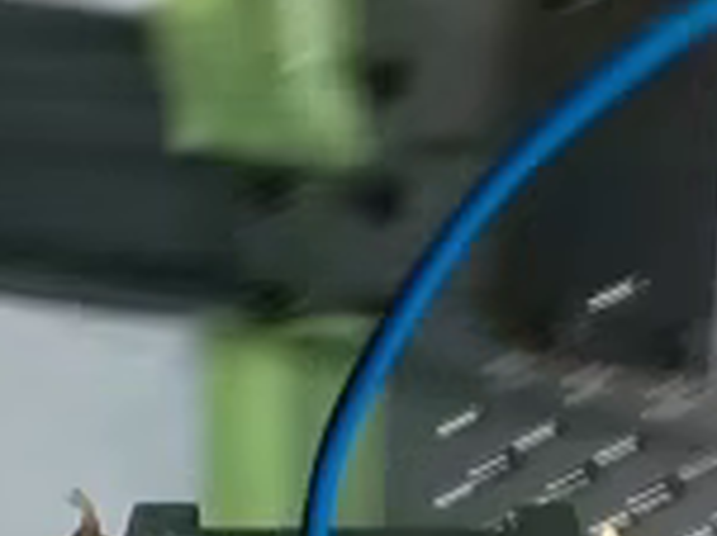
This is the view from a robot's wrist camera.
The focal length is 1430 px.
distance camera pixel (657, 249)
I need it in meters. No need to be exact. Approximately 0.33 m.
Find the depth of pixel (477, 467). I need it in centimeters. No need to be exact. Pixel (477, 467) sits about 36 cm away.
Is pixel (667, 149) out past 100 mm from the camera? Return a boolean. true
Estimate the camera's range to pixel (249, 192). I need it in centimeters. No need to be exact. I'd say 37 cm.
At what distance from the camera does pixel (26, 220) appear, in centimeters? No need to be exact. That's 39 cm.
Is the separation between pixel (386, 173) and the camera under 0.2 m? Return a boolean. false
